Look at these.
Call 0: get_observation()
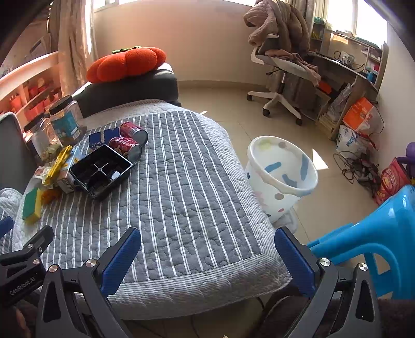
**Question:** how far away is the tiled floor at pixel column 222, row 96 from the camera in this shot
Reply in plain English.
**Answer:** 1.369 metres.

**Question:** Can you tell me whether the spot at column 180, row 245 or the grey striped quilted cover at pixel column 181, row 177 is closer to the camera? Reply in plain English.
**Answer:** Should be the spot at column 180, row 245.

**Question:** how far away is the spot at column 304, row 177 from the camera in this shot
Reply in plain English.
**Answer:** About 0.381 metres from the camera.

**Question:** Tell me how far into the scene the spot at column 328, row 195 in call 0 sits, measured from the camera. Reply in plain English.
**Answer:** I'd say 0.695 metres.

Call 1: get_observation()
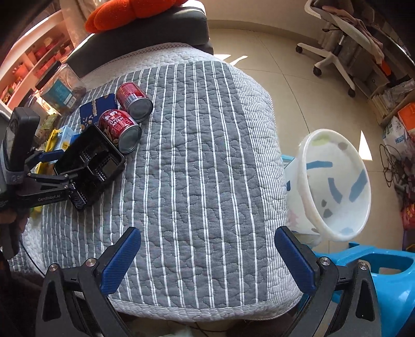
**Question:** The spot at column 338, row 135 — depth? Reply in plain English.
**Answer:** About 0.210 metres.

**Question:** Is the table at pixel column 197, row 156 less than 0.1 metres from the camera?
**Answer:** No.

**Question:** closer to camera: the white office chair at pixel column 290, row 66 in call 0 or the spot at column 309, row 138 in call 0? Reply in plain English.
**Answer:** The white office chair at pixel column 290, row 66 in call 0 is in front.

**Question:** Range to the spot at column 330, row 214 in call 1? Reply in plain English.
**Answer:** Roughly 0.282 metres.

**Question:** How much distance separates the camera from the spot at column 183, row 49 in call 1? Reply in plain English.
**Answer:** Looks like 0.330 metres.

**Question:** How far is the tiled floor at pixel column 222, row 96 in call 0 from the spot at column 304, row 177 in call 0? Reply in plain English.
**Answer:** It's about 1.287 metres.

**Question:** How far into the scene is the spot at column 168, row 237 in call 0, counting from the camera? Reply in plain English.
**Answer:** 0.249 metres or so.

